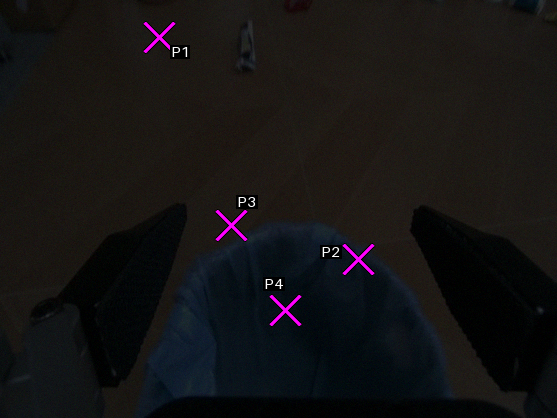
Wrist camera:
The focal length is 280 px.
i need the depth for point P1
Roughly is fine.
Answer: 102 cm
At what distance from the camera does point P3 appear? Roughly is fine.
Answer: 60 cm
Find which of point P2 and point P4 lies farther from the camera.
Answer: point P4
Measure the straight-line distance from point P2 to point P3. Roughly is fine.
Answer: 37 cm
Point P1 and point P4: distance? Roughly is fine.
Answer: 99 cm
